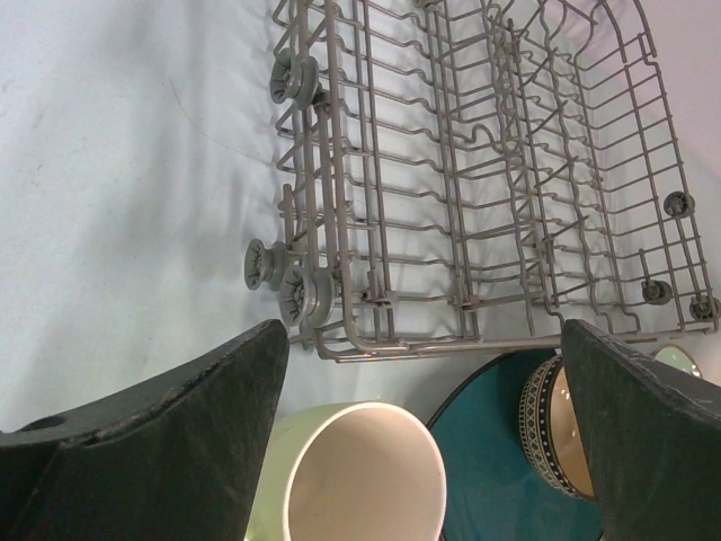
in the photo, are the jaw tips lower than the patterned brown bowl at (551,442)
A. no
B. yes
A
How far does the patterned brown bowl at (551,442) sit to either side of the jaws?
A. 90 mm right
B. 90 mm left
A
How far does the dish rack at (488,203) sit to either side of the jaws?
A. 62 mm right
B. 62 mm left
A
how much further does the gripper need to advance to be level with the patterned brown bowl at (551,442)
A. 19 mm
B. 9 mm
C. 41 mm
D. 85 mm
C
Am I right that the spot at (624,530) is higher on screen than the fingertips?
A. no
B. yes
A
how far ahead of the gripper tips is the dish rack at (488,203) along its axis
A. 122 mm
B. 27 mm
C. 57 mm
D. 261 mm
D
